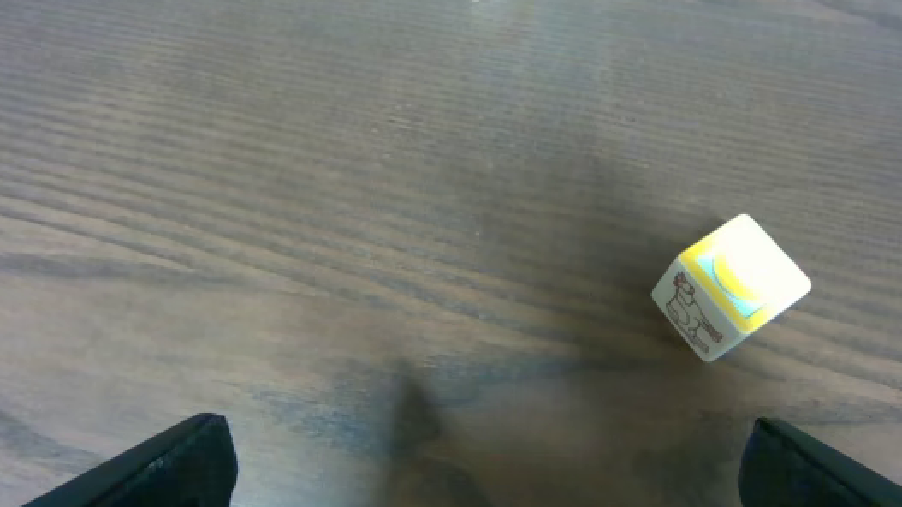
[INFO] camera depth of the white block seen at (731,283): 16.3 cm.
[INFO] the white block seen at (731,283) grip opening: 4.0 cm.
